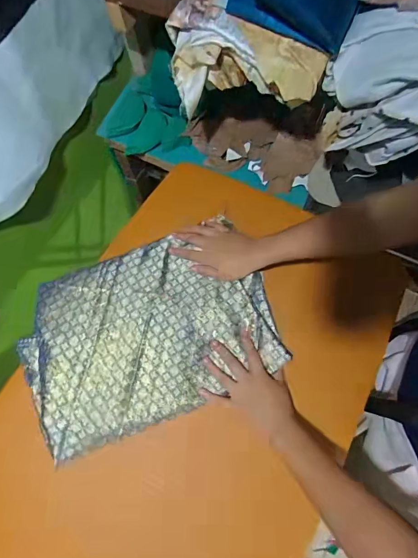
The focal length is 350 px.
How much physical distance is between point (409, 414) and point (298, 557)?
38.9cm

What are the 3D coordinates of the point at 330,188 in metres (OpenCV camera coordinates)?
(0.259, -0.193, 0.752)

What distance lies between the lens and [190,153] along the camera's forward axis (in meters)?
0.808

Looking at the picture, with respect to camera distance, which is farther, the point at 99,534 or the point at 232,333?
the point at 99,534

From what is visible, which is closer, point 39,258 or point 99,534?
point 99,534

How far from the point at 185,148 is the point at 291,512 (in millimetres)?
777

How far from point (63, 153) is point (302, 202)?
0.624 meters

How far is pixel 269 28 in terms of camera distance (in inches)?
19.28

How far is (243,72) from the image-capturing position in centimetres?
54.9

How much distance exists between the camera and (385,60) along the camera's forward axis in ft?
1.446

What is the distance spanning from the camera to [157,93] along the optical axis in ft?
2.745

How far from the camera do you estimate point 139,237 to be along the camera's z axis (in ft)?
2.468

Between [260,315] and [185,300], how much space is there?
119 millimetres

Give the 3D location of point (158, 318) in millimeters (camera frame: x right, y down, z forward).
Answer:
(-79, 60, 548)

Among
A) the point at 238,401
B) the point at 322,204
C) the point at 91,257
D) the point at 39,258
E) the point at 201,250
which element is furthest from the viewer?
the point at 91,257

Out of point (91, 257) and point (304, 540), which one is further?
point (91, 257)

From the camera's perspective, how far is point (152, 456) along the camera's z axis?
2.412 ft

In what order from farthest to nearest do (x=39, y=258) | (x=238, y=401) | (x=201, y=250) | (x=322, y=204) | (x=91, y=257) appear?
(x=91, y=257) > (x=39, y=258) > (x=322, y=204) > (x=201, y=250) > (x=238, y=401)

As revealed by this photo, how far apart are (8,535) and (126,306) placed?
16.06 inches

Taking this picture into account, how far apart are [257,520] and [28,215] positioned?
0.867 metres

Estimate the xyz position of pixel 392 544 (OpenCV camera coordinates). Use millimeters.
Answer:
(165, 239, 321)

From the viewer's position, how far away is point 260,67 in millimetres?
506

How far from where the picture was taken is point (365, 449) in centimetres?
58.1
